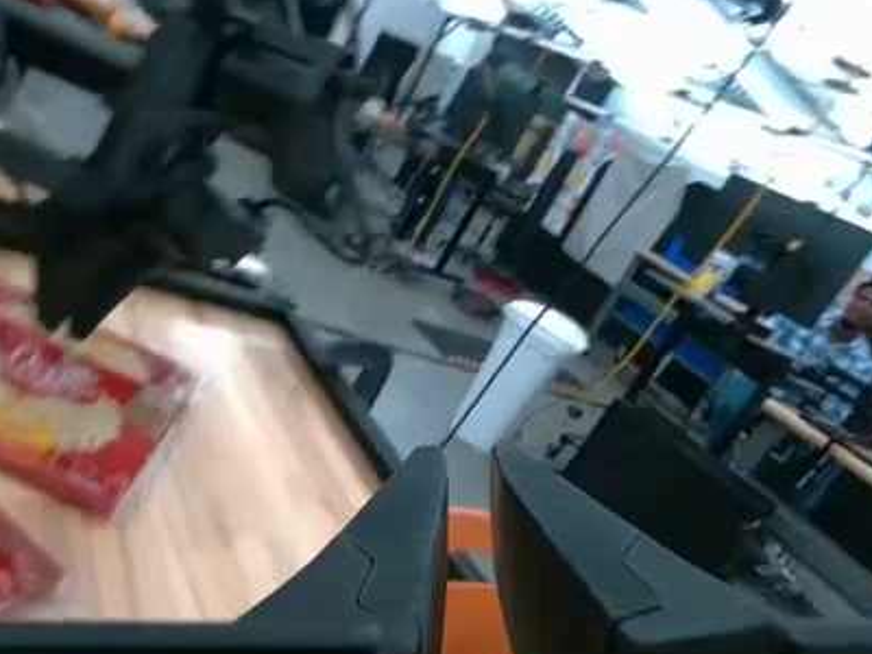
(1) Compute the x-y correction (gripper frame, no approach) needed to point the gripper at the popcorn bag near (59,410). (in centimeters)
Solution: left: 22.6 cm, then down: 13.3 cm
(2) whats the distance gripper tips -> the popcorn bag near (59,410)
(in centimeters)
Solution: 39.9 cm
